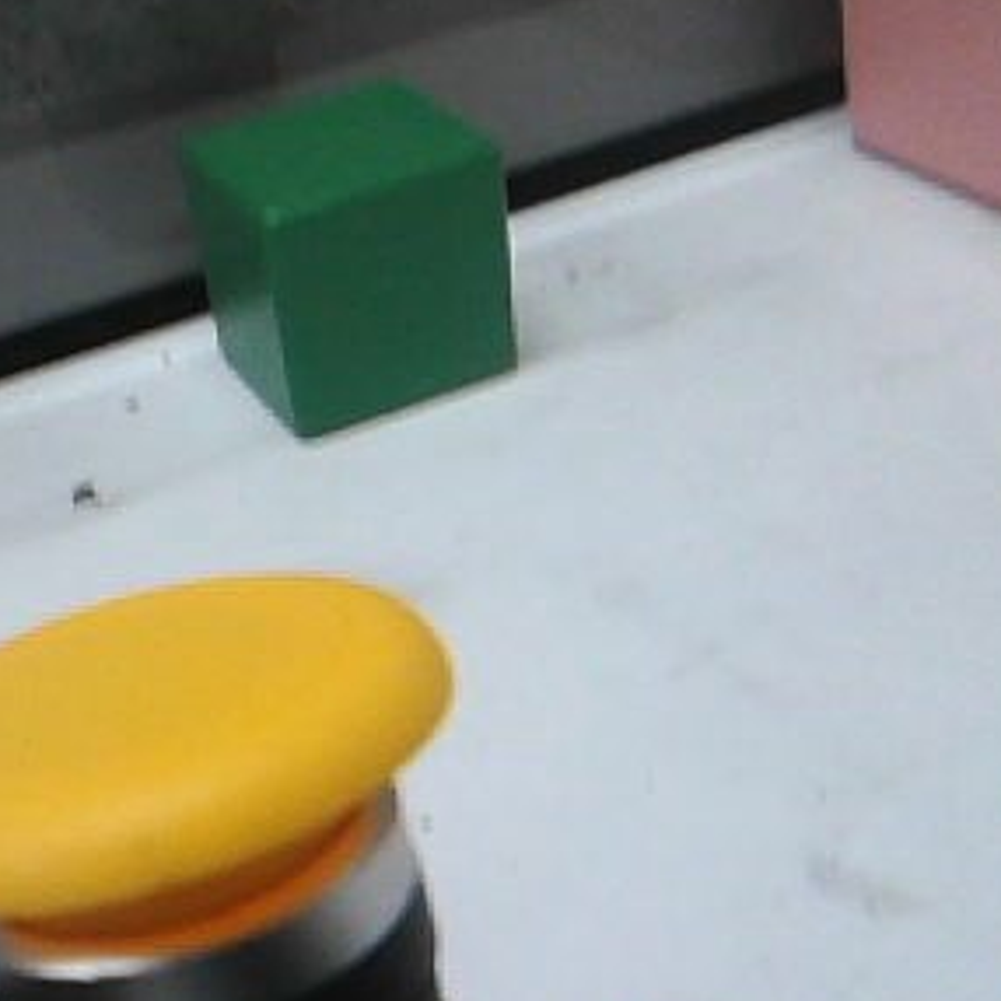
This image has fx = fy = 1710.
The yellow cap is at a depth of 10.1 centimetres.
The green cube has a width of 6.2 centimetres.
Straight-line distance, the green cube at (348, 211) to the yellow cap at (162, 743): 23.4 centimetres.
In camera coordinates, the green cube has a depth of 31.4 centimetres.
